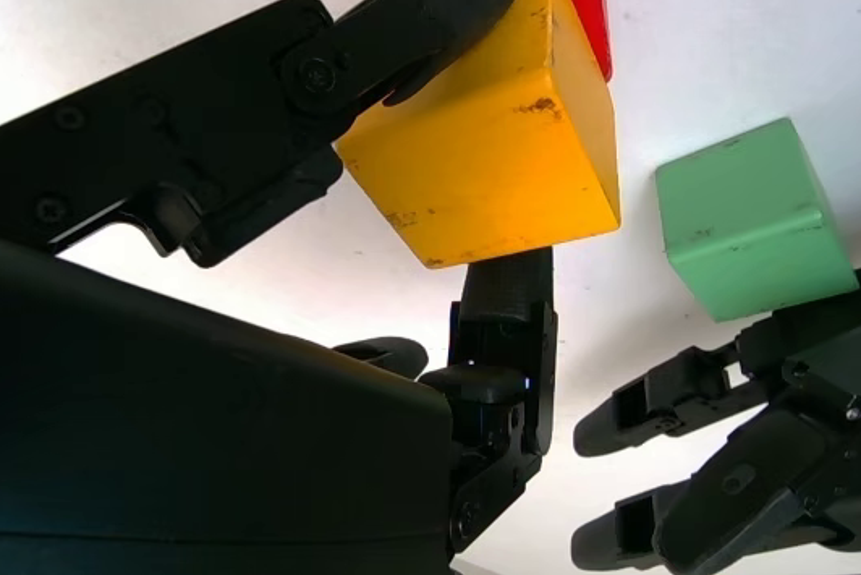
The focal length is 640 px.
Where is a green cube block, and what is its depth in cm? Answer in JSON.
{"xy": [751, 237], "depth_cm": 20.8}
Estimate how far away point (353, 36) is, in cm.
9.3
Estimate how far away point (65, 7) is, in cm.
24.0
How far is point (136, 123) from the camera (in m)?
0.078
